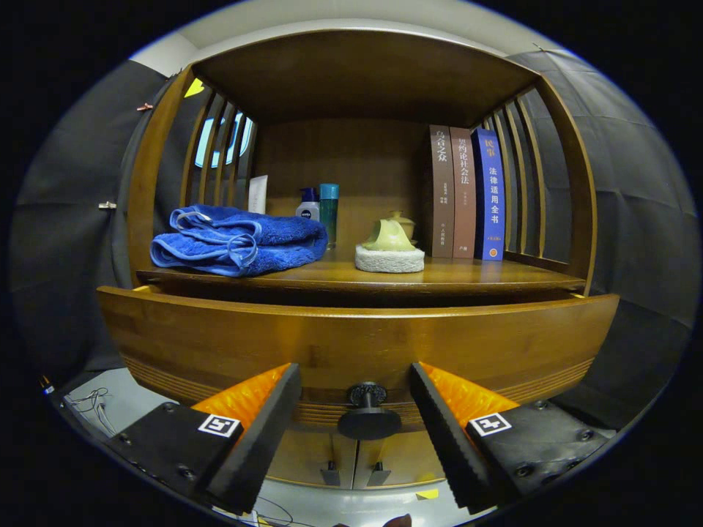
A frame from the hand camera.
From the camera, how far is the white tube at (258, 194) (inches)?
18.7
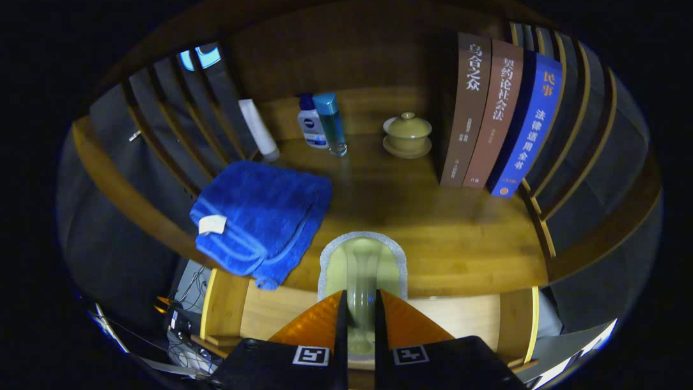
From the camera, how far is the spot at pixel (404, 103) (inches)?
14.1
